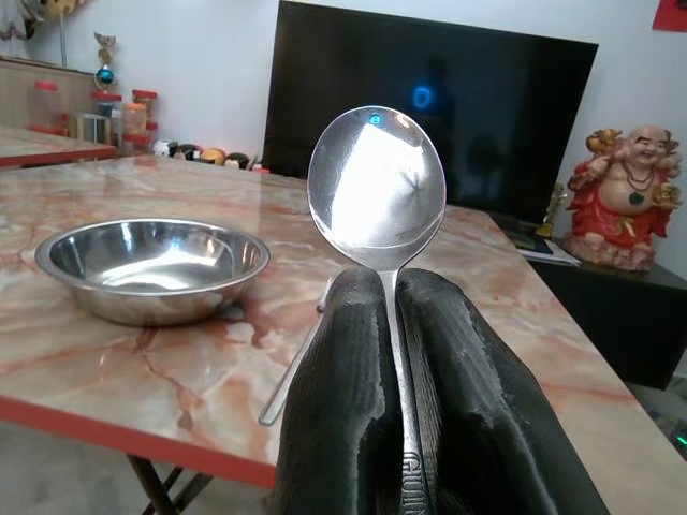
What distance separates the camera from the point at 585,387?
341mm

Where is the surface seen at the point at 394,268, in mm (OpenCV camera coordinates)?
(14, 4, 120)

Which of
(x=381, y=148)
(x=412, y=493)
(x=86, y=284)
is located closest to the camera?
(x=412, y=493)

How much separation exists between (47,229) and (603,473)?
559mm

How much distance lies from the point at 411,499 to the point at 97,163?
1014 mm

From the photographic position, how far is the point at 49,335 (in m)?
0.299

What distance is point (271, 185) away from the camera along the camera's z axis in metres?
0.937

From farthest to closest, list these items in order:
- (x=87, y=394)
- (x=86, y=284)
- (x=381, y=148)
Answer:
(x=86, y=284)
(x=87, y=394)
(x=381, y=148)

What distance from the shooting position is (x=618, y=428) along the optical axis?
29.7cm

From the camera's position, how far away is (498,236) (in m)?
0.786

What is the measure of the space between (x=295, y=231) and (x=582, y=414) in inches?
16.78

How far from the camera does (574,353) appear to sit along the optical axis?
0.394 meters

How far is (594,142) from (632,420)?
4.605 ft

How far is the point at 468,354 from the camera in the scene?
6.5 cm

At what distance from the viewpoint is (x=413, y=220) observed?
0.402 ft

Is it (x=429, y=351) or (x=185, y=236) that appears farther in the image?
(x=185, y=236)

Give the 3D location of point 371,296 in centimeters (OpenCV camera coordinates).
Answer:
(0.5, 0.8, 8.0)

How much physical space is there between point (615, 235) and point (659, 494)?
138.9 centimetres

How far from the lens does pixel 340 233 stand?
12.4 cm

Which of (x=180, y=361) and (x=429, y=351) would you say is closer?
(x=429, y=351)

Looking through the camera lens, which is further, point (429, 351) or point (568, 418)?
point (568, 418)

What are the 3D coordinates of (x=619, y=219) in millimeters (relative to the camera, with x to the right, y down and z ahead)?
(911, -116, 1421)

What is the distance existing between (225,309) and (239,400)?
113 millimetres
